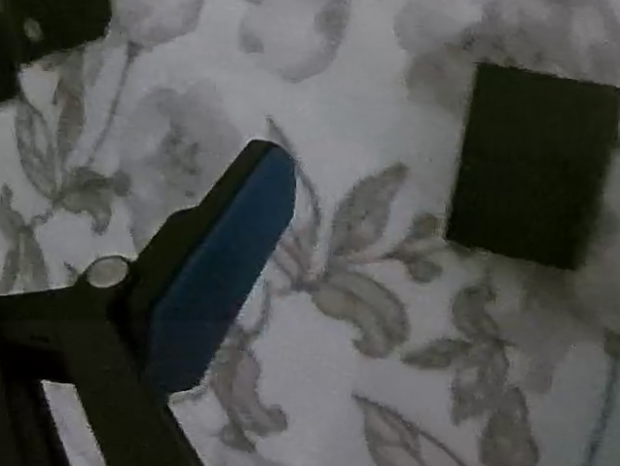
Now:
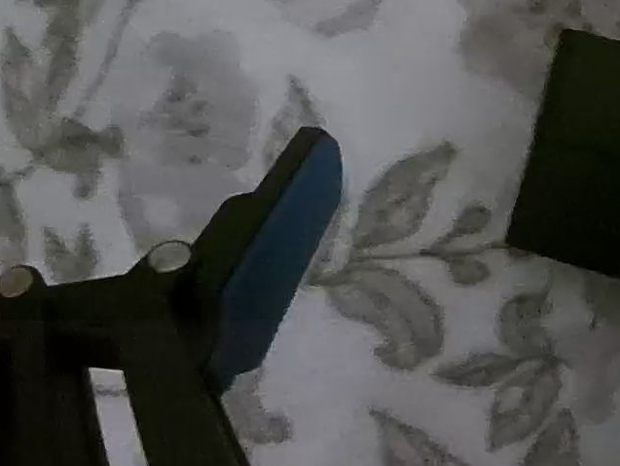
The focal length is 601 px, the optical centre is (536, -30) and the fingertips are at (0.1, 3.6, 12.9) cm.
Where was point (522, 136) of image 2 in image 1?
[455, 153]
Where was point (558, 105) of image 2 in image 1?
[479, 126]
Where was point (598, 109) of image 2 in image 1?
[512, 127]
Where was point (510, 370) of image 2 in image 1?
[465, 353]
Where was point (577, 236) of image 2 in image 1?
[505, 232]
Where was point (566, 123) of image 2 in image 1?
[487, 140]
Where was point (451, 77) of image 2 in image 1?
[399, 108]
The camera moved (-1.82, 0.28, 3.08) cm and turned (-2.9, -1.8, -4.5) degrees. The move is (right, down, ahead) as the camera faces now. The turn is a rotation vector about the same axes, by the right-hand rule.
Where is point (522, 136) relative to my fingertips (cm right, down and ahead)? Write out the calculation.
Same point in image 1: (455, 153)
Lens distortion: small
Corrected for the turn = (455, 153) rotated by (2.9, 1.8, 4.5) degrees = (462, 114)
Disparity in x = 462 − 522 = -60 px
Pixels from centre = 462 − 536 = -74 px
Depth = (focal length × move right − pixels from centre × move ahead) / disparity = (601 × (-1.82) − (-74) × 3.08) / (-60) = (-1093.82 − (-227.92)) / (-60) = -865.9 / (-60) = 14.4 cm
Right of the camera = (x − centre x) × depth / focal length = (522 − 536) × 14.4 / 601 = -0.3 cm
Down from the camera = (y − centre y) × depth / focal length = (136 − (-30)) × 14.4 / 601 = 4.0 cm
Offset = (right, down, depth) − fingertips = (-0.3, 4.0, 14.4) − (0.1, 3.6, 12.9) = (-0.4, 0.4, 1.5) cm
Is that point where the fingertips would close? maybe
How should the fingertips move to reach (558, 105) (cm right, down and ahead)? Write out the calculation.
Same point in image 1: (479, 126)
Lens distortion: small
Corrected for the turn = (479, 126) rotated by (2.9, 1.8, 4.5) degrees = (488, 89)
Disparity in x = 488 − 558 = -70 px
Pixels from centre = 488 − 536 = -48 px
Depth = (focal length × move right − pixels from centre × move ahead) / disparity = (601 × (-1.82) − (-48) × 3.08) / (-70) = (-1093.82 − (-147.84)) / (-70) = -945.98 / (-70) = 13.5 cm
Right of the camera = (x − centre x) × depth / focal length = (558 − 536) × 13.5 / 601 = 0.5 cm
Down from the camera = (y − centre y) × depth / focal length = (105 − (-30)) × 13.5 / 601 = 3.0 cm
Offset = (right, down, depth) − fingertips = (0.5, 3.0, 13.5) − (0.1, 3.6, 12.9) = (0.4, -0.6, 0.6) cm
Is that point where the fingertips would close? maybe
